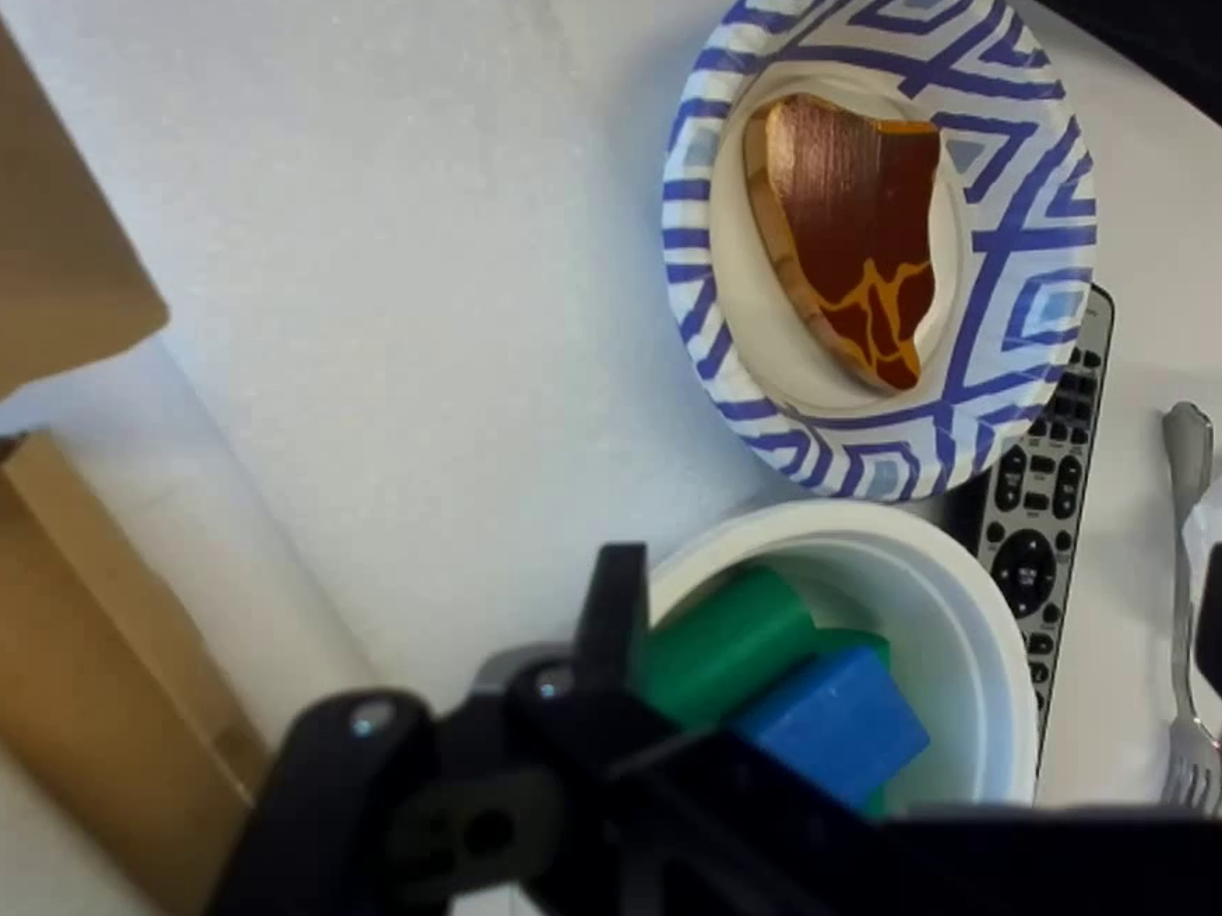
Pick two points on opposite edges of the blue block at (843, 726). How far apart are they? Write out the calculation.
Actual size ≈ 3.7 cm
Endpoints: (788, 675), (895, 775)
Size in pixels = √((895 - 788)² + (775 - 675)²) = 146 px
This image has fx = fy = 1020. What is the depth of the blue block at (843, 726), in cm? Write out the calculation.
Distance from the camera = focal length × actual size / size in pixels = 1020 × 3.7 / 146 = 25.8 cm
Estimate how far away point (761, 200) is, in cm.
29.2
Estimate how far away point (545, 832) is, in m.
0.12
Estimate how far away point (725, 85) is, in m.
0.25
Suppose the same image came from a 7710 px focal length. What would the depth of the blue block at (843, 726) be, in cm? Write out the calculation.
Distance from the camera = focal length × actual size / size in pixels = 7710 × 3.7 / 146 = 195.4 cm
